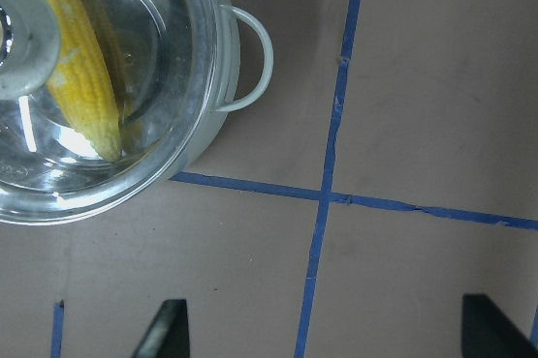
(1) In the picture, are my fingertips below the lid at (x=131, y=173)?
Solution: Yes.
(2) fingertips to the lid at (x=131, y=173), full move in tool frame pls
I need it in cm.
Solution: 11.9 centimetres to the left, 2.5 centimetres up, 14.6 centimetres forward.
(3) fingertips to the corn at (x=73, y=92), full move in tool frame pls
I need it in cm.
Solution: 17.2 centimetres to the left, 8.1 centimetres up, 18.0 centimetres forward.
